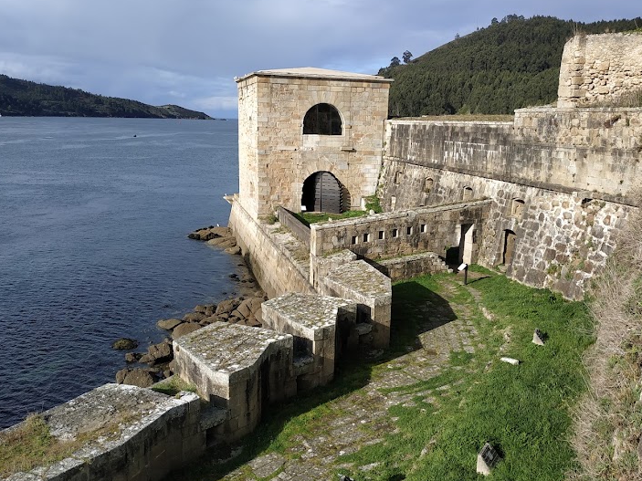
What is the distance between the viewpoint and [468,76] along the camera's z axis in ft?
188

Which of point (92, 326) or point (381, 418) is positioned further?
point (92, 326)

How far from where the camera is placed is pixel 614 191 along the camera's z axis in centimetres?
1166

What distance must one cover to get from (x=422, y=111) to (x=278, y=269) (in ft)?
119

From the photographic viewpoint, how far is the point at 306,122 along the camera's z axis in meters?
22.4

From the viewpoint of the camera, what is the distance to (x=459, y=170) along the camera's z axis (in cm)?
1738

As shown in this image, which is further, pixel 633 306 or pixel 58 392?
pixel 58 392

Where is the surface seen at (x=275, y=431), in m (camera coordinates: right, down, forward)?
(-0.67, 2.79, 7.70)

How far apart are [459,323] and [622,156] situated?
201 inches

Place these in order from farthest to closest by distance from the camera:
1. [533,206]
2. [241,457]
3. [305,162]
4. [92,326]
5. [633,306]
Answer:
[305,162]
[92,326]
[533,206]
[241,457]
[633,306]

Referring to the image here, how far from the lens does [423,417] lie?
7.58 m

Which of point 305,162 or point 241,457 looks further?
point 305,162

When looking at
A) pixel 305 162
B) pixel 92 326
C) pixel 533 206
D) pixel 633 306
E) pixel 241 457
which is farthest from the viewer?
pixel 305 162

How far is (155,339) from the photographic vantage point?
17.6m

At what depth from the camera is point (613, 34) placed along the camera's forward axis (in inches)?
537

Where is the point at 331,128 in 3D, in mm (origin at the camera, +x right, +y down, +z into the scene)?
(483, -4878, 22880)

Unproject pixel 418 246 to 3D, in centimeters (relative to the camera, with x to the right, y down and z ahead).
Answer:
(282, 18, 1510)

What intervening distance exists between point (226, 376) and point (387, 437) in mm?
2395

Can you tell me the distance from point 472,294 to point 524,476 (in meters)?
7.95

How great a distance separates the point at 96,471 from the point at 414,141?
56.2ft

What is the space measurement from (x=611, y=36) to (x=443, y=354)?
32.2ft

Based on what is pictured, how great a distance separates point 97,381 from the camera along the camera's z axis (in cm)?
1495

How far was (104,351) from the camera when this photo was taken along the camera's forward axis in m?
16.7
